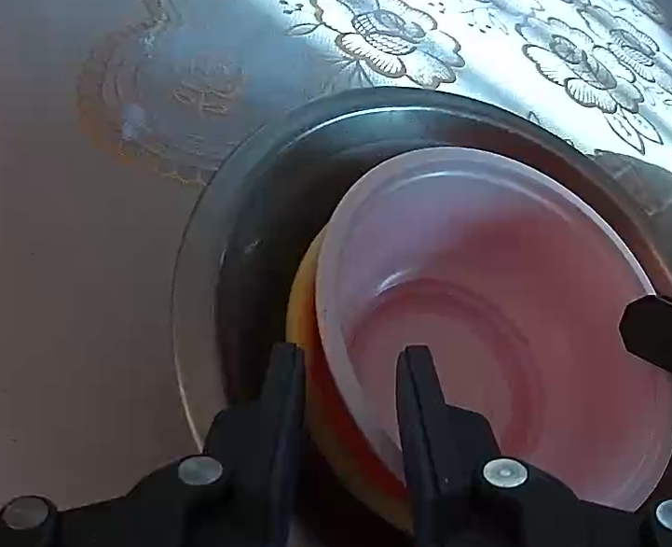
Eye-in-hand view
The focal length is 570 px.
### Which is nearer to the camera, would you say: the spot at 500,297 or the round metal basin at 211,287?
round metal basin

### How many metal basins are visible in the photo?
One

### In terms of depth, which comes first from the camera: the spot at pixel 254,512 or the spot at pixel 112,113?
spot at pixel 254,512

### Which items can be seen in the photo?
The photo shows a translucent pinkish bowl, an orange-red bowl beneath it, a metal basin, a shiny floral-patterned covering and black gripper fingers.

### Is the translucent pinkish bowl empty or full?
Empty

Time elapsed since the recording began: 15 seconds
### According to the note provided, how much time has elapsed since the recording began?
According to the note, 15 seconds have elapsed since the recording began.

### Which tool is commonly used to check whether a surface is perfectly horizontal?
A spirit level

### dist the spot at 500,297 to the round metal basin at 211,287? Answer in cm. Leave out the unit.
10.6

